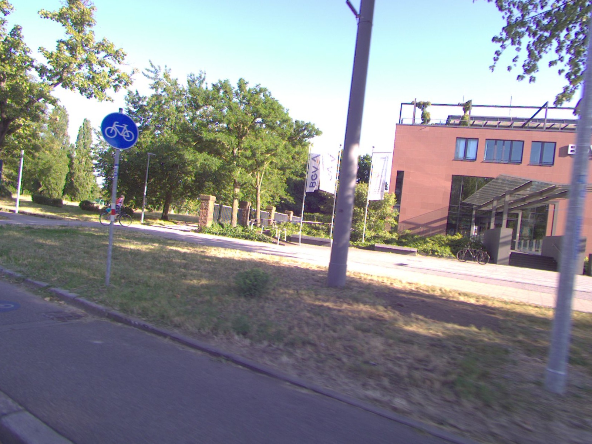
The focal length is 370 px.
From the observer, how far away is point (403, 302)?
718cm

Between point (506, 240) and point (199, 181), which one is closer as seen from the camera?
point (506, 240)

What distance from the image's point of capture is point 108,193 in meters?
28.8

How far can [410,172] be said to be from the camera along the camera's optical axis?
3849cm

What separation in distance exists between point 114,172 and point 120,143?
2279 cm

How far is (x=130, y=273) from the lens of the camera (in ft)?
24.7

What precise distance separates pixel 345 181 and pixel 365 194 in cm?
1802

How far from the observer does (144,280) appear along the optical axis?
7.22 meters

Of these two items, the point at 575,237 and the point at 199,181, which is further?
the point at 199,181

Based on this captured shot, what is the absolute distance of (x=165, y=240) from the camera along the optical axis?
15406mm

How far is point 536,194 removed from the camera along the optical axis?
23808 mm

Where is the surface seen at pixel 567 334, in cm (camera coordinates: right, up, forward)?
(267, -106, 347)

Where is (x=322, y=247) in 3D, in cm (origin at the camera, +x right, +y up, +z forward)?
(154, -141, 2074)

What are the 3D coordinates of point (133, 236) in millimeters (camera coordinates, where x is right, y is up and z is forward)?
(-6909, -587, 15780)

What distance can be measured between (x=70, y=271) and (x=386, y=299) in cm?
631

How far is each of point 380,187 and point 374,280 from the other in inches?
559

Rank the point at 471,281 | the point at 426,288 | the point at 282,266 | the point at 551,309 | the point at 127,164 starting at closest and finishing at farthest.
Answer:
the point at 551,309, the point at 426,288, the point at 282,266, the point at 471,281, the point at 127,164

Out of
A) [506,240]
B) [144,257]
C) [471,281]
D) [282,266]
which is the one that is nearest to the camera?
[144,257]

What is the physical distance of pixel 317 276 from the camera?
9.67 metres

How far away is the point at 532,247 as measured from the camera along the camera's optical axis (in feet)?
99.2

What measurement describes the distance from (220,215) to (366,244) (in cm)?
976

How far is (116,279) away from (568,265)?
7.07 metres

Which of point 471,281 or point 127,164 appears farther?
point 127,164
